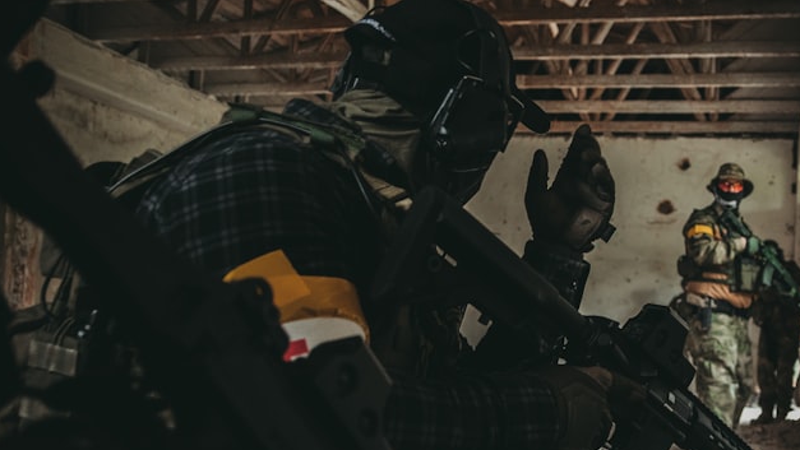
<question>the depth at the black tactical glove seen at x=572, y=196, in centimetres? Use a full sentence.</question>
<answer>In this image, the depth of the black tactical glove seen at x=572, y=196 is roughly 159 cm.</answer>
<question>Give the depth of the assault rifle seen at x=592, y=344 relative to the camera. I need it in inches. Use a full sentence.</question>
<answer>From the lens, the assault rifle seen at x=592, y=344 is about 53 in away.</answer>
